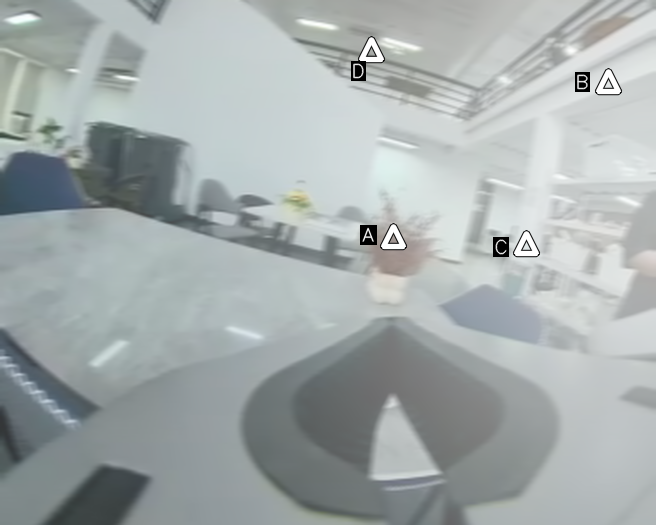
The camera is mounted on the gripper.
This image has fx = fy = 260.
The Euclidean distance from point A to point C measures 8.6 ft.
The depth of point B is 3.4 ft.
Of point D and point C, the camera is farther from point D.
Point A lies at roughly 2.1 ft from the camera.
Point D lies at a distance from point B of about 24.4 ft.
